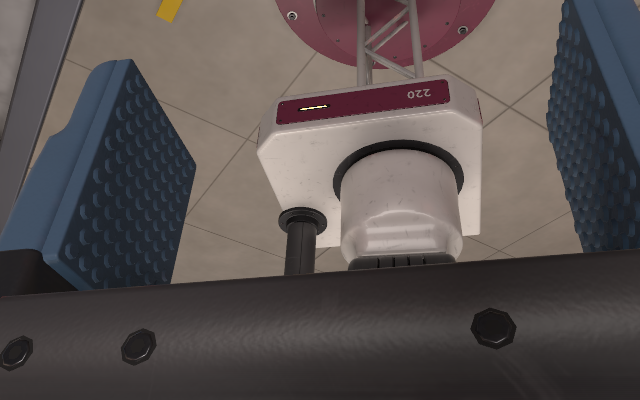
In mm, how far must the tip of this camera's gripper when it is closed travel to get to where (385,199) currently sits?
670

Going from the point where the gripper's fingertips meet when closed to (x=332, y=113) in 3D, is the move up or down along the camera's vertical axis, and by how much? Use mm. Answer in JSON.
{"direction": "up", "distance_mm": 104}

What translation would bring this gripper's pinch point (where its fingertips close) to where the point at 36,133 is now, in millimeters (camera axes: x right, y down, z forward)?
(-364, -59, 568)

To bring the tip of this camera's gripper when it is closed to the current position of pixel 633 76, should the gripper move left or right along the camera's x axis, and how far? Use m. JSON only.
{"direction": "right", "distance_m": 0.043}

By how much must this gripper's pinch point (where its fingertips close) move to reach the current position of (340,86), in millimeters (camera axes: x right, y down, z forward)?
(55, -316, 1530)

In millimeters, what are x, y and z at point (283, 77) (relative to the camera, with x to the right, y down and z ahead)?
(-108, -364, 1640)

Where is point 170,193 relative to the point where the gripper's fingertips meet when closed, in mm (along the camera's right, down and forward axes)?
(-43, 24, 6)

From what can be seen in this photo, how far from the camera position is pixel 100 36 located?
5.077 ft

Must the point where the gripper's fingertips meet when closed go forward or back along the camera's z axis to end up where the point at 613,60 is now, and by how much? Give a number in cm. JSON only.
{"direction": "back", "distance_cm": 3.8}

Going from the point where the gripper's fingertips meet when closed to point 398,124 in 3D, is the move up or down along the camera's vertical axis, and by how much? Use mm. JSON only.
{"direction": "up", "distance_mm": 85}

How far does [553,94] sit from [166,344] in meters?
0.097

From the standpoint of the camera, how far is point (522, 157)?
1.879 meters

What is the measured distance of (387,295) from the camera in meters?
0.067

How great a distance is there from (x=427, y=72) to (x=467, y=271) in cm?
161.0

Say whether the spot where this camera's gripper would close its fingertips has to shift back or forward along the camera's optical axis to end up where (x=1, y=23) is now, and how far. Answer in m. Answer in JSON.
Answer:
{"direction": "forward", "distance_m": 0.461}

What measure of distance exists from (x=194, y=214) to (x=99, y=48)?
2.695ft

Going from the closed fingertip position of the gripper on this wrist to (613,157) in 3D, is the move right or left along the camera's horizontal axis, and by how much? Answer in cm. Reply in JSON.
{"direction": "right", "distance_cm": 4.0}

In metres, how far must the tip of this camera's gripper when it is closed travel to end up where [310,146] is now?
0.724

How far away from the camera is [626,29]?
9.4 centimetres

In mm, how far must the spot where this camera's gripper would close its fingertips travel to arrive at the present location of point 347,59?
1440
